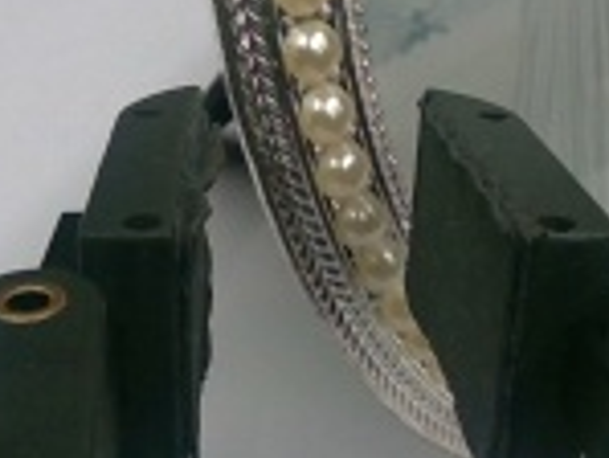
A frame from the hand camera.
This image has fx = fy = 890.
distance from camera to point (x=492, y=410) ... 8 centimeters
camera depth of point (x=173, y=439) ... 8 centimeters
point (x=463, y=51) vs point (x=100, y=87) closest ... point (x=463, y=51)
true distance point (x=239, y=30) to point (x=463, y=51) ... 4 centimeters
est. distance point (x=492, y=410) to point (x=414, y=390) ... 4 centimeters
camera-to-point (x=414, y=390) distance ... 12 centimeters
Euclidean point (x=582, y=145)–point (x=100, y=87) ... 14 centimeters
